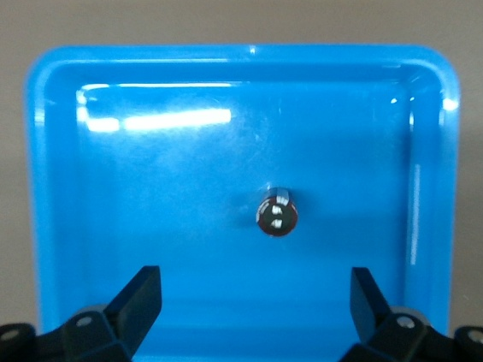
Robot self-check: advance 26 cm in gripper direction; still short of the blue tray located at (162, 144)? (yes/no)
No
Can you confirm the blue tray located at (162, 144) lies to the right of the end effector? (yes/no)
No
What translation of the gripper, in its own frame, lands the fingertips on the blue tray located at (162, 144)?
Left 8.7 cm, up 6.6 cm, forward 12.7 cm
